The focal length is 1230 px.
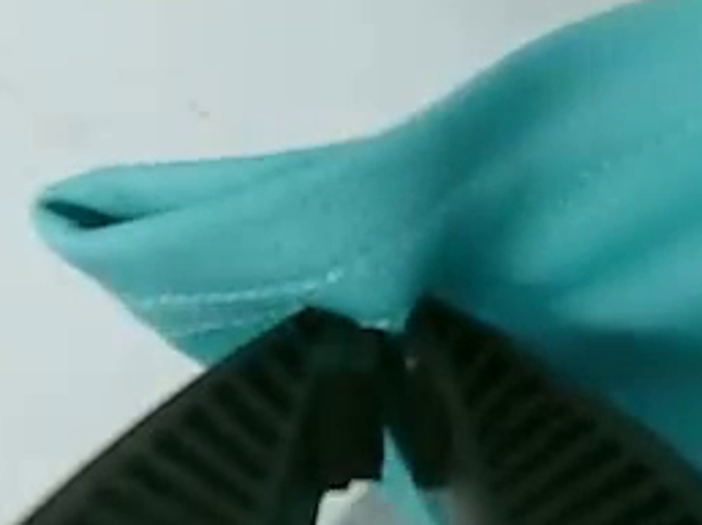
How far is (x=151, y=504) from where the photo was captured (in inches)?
3.99

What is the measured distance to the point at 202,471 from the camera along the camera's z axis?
0.346 ft

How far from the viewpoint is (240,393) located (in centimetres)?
11.6

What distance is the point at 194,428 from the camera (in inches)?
4.35

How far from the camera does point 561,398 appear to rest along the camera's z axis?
115 mm

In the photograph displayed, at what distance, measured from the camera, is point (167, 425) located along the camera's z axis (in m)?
0.111
